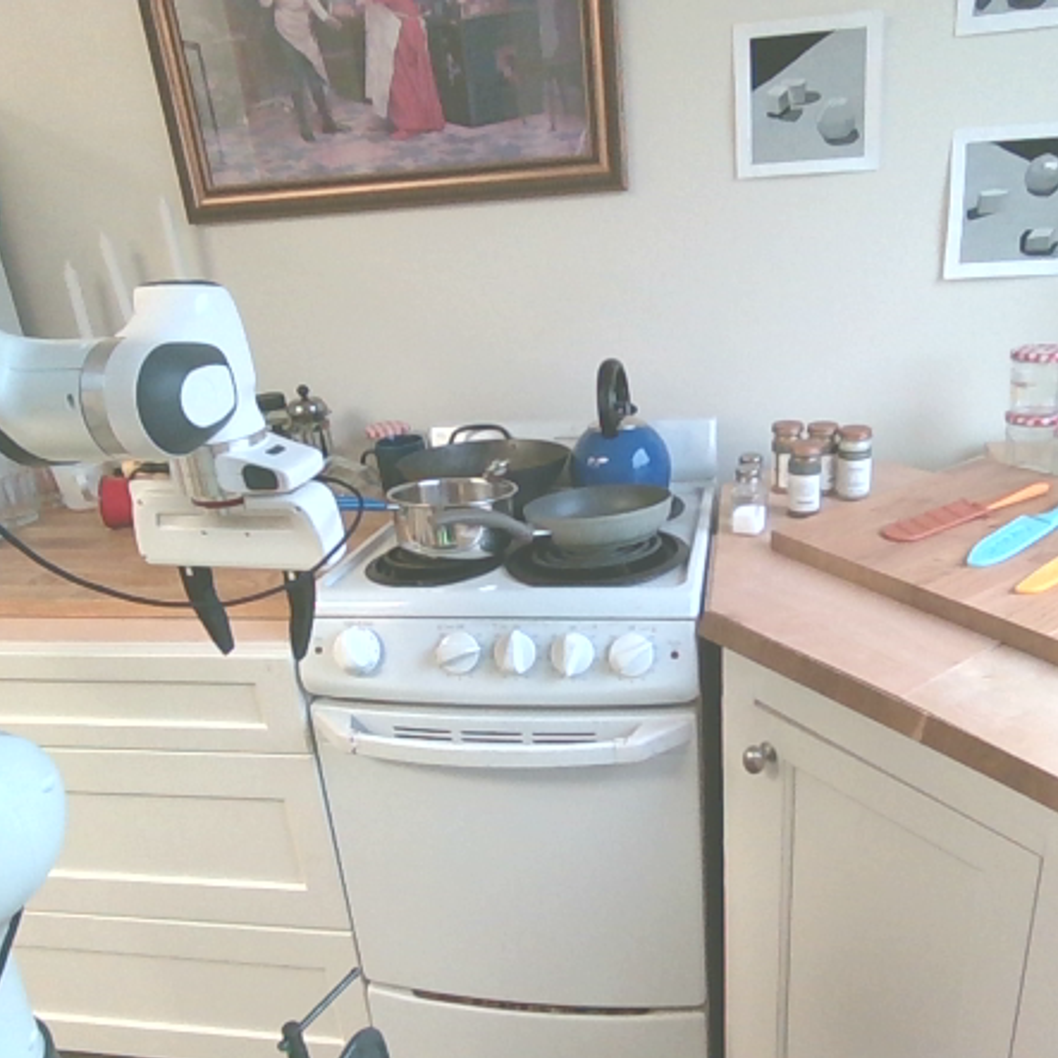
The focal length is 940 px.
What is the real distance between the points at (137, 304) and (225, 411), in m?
0.11
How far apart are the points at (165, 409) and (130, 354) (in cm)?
4.7
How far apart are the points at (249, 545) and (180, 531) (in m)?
0.07
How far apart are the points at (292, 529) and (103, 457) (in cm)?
16.5
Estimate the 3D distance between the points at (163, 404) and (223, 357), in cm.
8.1
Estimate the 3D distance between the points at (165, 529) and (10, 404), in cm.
19.5
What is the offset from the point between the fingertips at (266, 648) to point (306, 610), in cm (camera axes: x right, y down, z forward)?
5.0, -3.9, -3.3
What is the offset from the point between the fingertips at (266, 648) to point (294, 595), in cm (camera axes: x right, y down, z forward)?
4.4, -5.3, -5.1
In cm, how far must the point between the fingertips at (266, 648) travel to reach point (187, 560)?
11.4
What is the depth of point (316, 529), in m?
0.82
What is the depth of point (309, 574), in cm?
87.6
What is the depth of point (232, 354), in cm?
78.3
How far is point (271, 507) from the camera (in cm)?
82.1
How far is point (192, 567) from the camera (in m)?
0.89
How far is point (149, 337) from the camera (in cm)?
70.5
